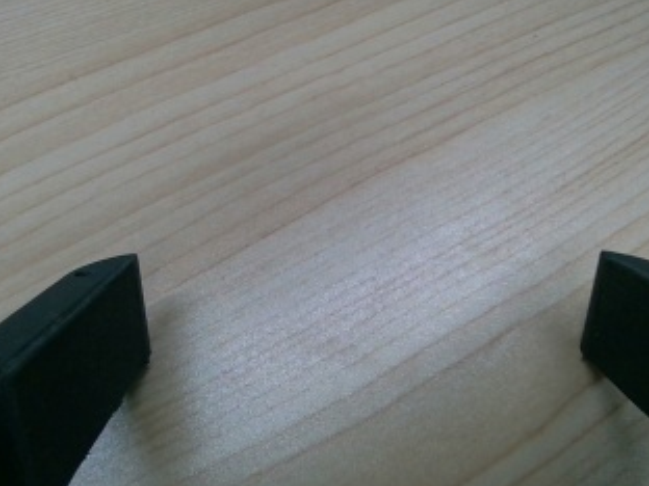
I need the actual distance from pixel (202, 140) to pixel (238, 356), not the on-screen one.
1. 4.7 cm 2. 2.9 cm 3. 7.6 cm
3.
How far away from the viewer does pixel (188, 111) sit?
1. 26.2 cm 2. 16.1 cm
2.
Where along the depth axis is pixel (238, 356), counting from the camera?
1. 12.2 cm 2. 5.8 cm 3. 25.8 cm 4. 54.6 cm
1.
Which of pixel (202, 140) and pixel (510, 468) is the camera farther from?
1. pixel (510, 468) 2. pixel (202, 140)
2.
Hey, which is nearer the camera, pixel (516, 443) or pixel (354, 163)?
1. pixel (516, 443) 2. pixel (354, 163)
1.
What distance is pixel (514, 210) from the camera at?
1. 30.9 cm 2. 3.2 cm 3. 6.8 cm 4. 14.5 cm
4.
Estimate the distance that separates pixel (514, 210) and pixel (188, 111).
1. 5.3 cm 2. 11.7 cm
2.
